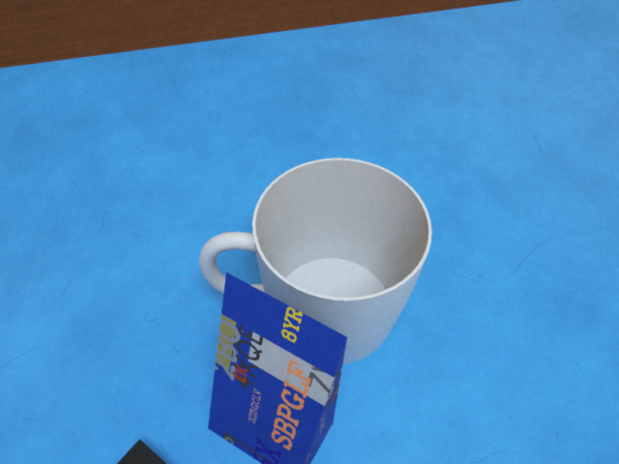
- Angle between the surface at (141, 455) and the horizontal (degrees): 0
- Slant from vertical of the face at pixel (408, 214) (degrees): 2
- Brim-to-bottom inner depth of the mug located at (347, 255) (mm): 94
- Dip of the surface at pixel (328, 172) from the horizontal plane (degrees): 89
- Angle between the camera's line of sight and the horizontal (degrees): 53
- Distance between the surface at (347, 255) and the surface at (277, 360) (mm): 142
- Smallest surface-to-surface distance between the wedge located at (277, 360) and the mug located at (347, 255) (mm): 20
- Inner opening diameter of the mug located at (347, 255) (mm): 93
